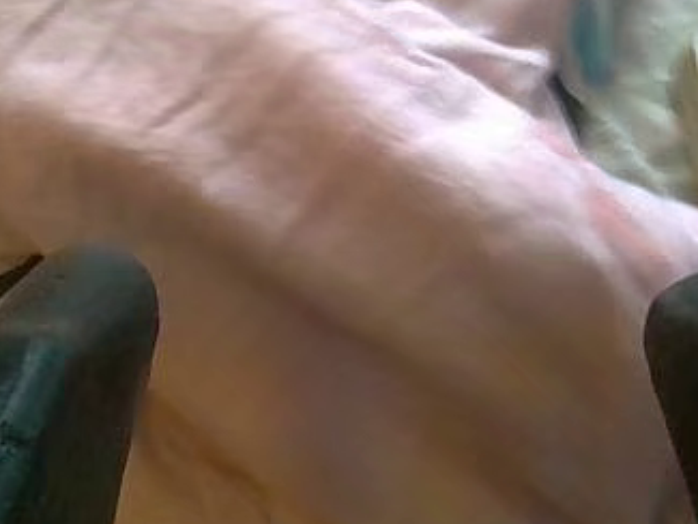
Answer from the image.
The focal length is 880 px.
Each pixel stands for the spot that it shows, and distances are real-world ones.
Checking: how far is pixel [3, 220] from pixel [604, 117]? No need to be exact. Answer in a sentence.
The actual distance between pixel [3, 220] and pixel [604, 117] is close to 8 in.
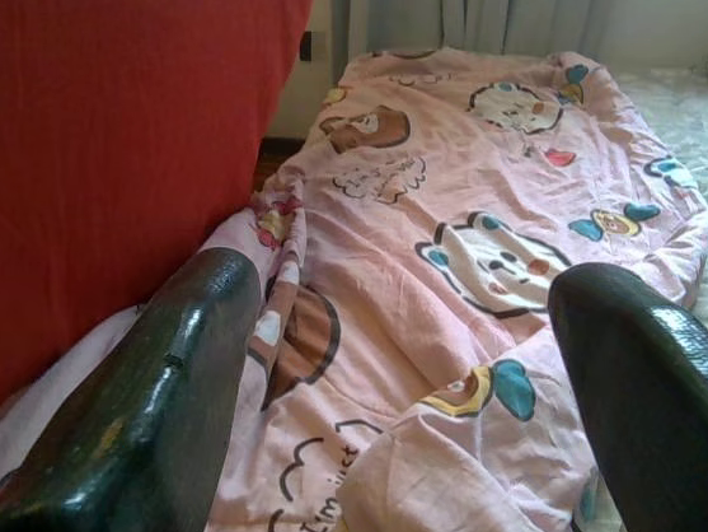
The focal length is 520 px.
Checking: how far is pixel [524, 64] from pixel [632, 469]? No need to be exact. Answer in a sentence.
The actual distance between pixel [524, 64] and pixel [632, 469] is close to 50 in.
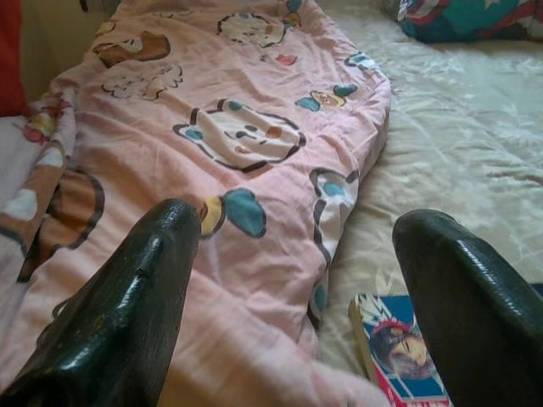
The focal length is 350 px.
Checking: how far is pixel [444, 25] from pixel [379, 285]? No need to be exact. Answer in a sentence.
The actual distance between pixel [444, 25] and pixel [379, 285] is close to 38 in.
